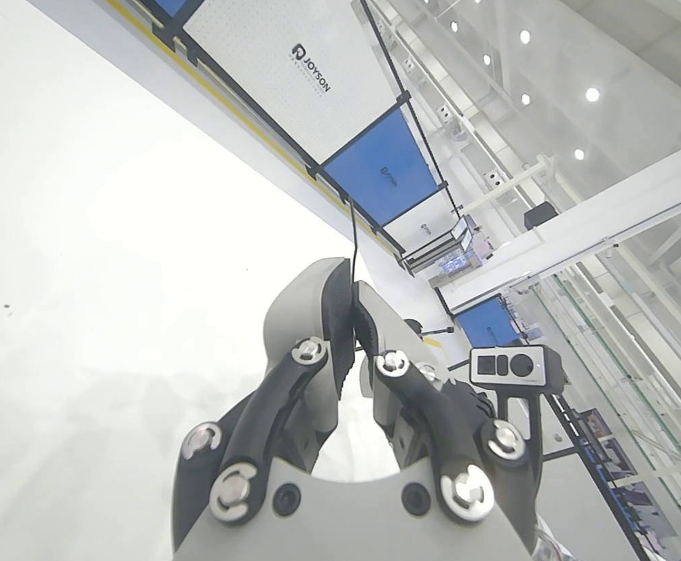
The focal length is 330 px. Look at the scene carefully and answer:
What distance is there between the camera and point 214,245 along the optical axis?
330 mm

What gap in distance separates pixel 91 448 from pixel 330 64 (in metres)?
2.400

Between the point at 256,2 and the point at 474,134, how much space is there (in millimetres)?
3832

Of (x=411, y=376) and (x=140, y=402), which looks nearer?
(x=411, y=376)

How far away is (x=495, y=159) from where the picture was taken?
4.426 meters

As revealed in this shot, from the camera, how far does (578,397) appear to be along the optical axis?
397.1cm

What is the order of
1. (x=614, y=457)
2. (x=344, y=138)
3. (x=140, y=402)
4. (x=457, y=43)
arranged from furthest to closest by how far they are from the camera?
(x=457, y=43) → (x=614, y=457) → (x=344, y=138) → (x=140, y=402)

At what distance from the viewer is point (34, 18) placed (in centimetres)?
27.5

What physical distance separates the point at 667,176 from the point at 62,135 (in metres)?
3.881

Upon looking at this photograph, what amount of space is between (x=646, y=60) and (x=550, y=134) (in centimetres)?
132.4

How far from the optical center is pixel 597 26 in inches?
116.50

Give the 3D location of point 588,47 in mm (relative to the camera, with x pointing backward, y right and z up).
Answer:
(-3075, 2617, 2470)

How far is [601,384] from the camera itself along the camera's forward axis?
3.897 meters

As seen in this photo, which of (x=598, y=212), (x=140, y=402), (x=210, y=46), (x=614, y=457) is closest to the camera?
(x=140, y=402)

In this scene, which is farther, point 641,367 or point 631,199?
point 641,367

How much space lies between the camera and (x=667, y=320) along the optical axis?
3.439 meters

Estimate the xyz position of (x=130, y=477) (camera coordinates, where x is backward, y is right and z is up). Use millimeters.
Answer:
(-172, -117, -109)

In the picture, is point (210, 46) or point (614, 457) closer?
point (210, 46)

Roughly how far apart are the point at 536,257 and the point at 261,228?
361.1 centimetres

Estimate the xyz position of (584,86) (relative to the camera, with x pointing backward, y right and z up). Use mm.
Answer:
(-3308, 2748, 2198)

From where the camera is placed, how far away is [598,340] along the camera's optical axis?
3981 millimetres

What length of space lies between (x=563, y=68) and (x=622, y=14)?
742 mm

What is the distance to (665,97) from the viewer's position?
8.592 feet
